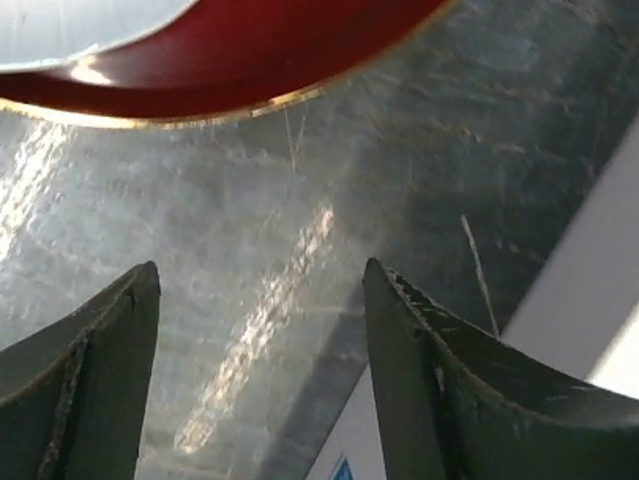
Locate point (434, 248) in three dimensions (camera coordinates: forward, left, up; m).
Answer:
(0.262, -0.047, -0.003)

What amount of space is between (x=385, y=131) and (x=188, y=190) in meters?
0.080

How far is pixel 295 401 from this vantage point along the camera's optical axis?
10.68 inches

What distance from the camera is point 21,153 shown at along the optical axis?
217mm

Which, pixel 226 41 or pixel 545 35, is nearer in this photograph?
pixel 226 41

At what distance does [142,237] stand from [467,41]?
0.480ft

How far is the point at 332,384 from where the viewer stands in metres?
0.272

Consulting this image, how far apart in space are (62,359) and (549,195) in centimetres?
22.6

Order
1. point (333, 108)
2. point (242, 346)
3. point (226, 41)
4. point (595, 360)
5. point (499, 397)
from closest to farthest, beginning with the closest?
point (499, 397) < point (595, 360) < point (226, 41) < point (333, 108) < point (242, 346)

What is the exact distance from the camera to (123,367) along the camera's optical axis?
0.109 meters

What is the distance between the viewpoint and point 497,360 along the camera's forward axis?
9.0 centimetres

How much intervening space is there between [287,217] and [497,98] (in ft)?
0.313

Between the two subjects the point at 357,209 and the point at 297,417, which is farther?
the point at 297,417

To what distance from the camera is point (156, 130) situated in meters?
0.224

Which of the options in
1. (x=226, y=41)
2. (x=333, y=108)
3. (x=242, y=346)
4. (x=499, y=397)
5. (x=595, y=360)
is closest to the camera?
(x=499, y=397)

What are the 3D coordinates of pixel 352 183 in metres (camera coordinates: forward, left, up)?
(0.246, -0.013, 0.022)

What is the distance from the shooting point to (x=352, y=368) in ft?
0.892

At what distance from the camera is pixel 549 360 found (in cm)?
17.1

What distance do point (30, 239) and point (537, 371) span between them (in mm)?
198

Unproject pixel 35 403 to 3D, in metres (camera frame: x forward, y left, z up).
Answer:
(0.070, 0.033, -0.019)

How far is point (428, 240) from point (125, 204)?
0.404 feet

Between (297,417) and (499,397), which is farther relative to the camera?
(297,417)

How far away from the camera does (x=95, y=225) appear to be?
0.230 metres
